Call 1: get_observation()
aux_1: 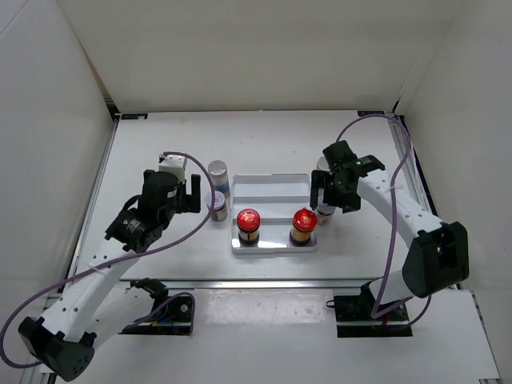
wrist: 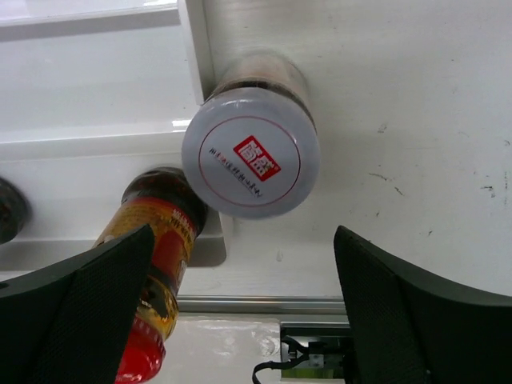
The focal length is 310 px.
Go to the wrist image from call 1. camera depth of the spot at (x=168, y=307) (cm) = 16
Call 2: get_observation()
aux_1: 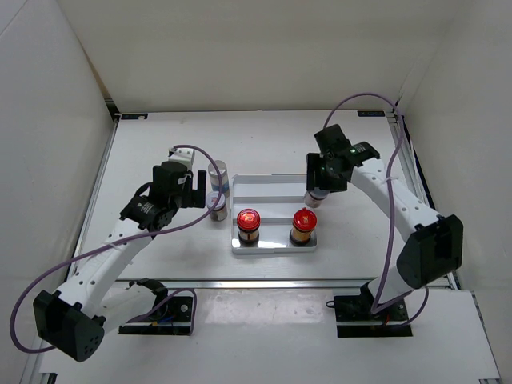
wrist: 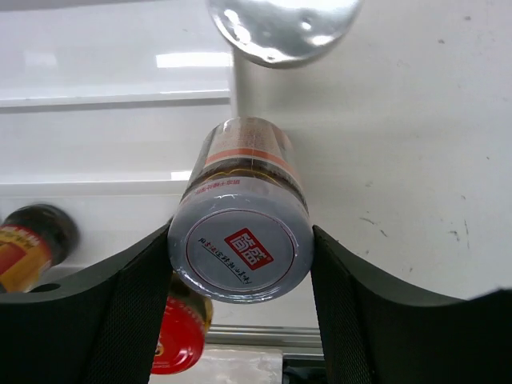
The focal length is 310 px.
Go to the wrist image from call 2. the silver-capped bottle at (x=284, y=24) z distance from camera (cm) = 11
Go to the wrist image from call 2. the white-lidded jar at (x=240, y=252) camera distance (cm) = 13
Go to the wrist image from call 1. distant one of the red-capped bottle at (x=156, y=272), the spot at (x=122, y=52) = spot at (x=122, y=52)
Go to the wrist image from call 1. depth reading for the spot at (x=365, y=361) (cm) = 10
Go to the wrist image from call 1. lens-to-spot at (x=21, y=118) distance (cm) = 23
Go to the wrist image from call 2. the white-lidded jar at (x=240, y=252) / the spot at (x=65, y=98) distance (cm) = 24
